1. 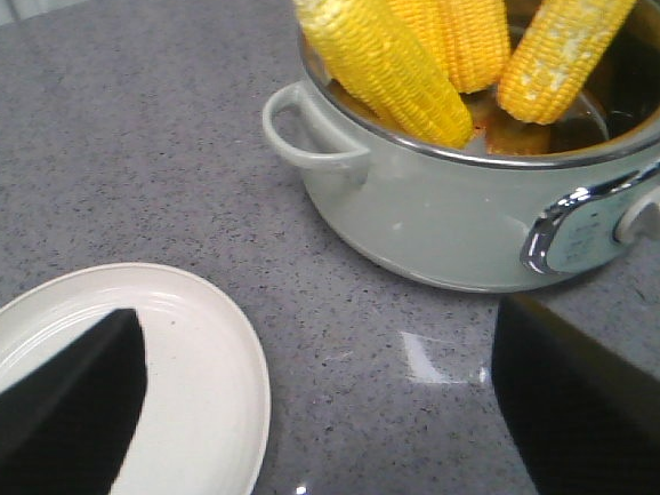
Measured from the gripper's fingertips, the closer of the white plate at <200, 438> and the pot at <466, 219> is the pot.
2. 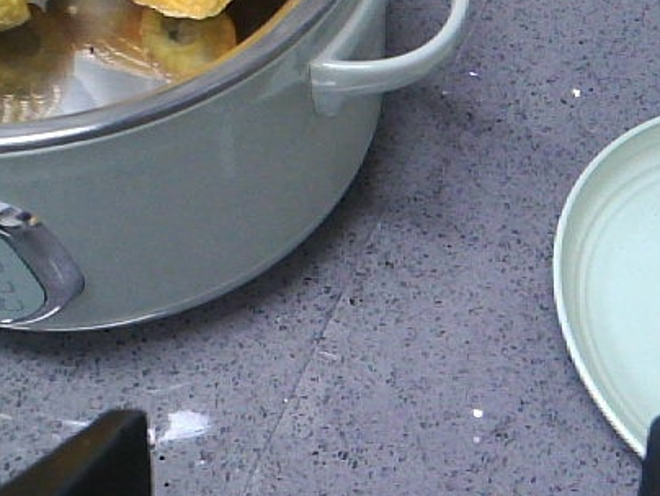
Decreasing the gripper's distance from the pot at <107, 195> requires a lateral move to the left.
